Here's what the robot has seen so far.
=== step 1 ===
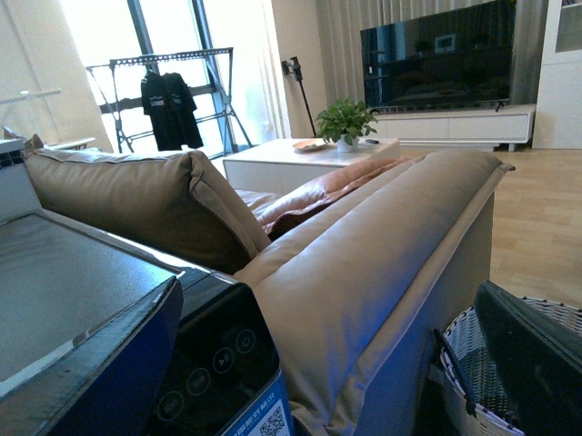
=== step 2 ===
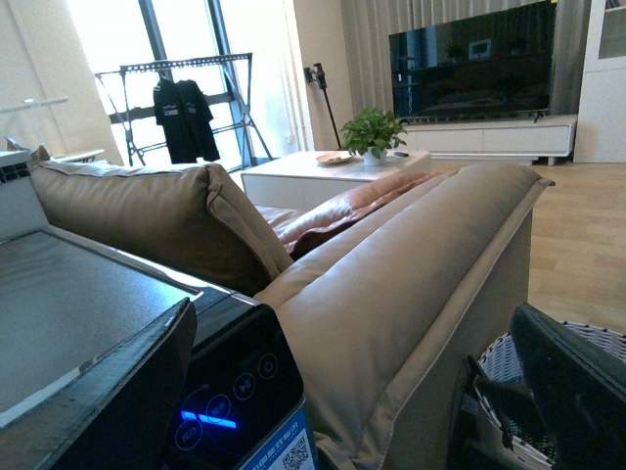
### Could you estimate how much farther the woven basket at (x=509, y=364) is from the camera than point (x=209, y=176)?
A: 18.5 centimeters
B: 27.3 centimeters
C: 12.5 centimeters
B

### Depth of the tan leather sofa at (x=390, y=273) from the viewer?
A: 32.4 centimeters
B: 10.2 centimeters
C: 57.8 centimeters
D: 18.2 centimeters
C

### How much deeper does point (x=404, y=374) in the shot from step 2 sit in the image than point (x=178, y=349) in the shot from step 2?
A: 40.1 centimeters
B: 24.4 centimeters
A

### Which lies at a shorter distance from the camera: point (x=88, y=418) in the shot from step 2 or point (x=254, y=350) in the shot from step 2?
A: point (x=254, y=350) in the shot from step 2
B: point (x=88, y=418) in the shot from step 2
B

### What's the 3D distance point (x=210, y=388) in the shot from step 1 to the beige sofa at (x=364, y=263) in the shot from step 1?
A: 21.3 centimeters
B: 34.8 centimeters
B

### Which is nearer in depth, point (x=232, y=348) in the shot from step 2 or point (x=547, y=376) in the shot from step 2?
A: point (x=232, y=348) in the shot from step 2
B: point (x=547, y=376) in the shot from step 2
B

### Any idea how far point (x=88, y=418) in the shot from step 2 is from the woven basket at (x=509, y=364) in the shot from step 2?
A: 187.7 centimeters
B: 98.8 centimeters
B

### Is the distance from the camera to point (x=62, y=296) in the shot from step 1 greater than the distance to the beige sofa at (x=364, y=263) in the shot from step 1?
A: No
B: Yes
A

